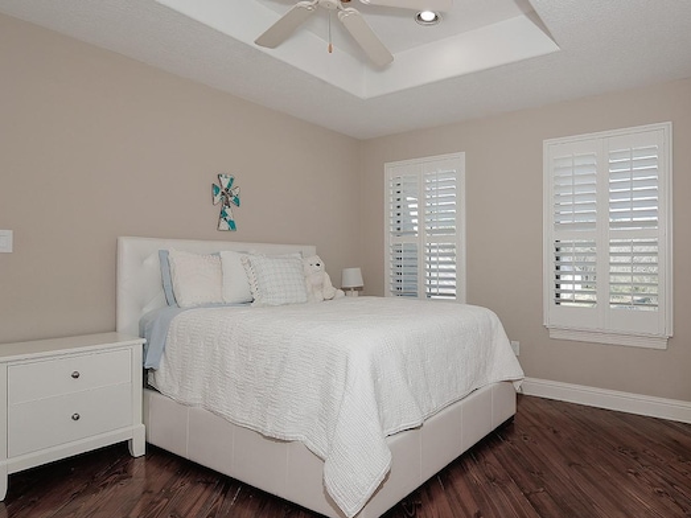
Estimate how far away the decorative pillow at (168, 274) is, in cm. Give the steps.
Opposite edges: (162, 249), (171, 306)
True size: about 35.9 cm
Size in pixels = sqrt((171 - 162)^2 + (306 - 249)^2) = 58 px
Focal length: about 500 px
Depth = focal length * true size / size in pixels = 500 * 35.9 / 58 = 309.5 cm
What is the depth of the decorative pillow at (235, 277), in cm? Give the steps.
Opposite edges: (234, 251), (238, 303)
True size: about 33.8 cm
Size in pixels = sqrt((238 - 234)^2 + (303 - 251)^2) = 52 px
Depth = focal length * true size / size in pixels = 500 * 33.8 / 52 = 325.0 cm
